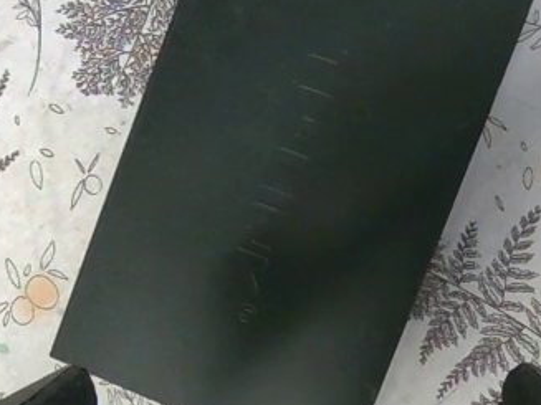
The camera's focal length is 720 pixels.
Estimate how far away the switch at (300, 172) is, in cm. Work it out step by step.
Actual span ≈ 9.8 cm
Endpoints: (138, 111), (443, 226)
Span in the image = √((443 − 138)² + (226 − 111)²) = 326 px
Distance from the camera = focal length × actual span / span in the image = 720 × 9.8 / 326 = 21.6 cm
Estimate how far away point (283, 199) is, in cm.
21.3
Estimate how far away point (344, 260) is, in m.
0.211
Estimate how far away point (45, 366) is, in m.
0.250
